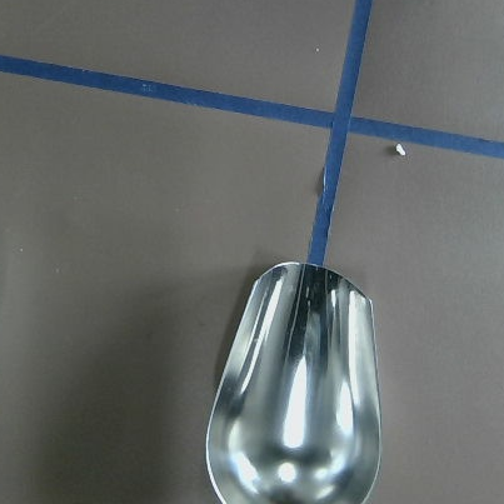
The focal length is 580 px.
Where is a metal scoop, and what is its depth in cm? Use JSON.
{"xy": [293, 438], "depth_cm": 33.1}
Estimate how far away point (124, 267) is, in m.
0.360
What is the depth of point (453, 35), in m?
0.355
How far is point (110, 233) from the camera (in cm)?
36.0
